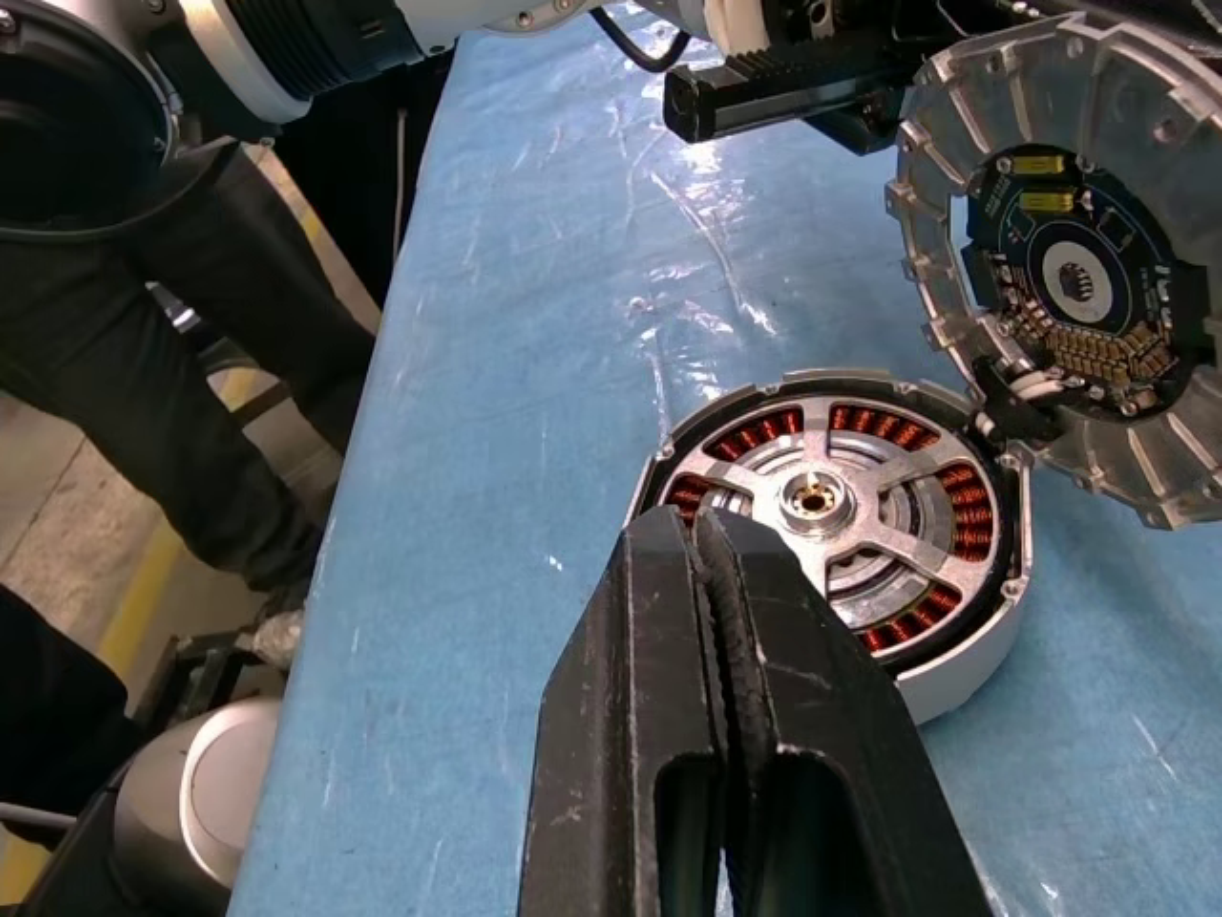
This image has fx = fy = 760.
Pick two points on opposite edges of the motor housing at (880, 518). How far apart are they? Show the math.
True size ≈ 9.1 cm
Edges: (716, 401), (1019, 617)
Size in the image = √((1019 − 716)² + (617 − 401)²) = 372 px
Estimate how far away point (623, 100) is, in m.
0.439
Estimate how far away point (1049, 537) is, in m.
0.190
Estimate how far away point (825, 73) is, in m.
0.149
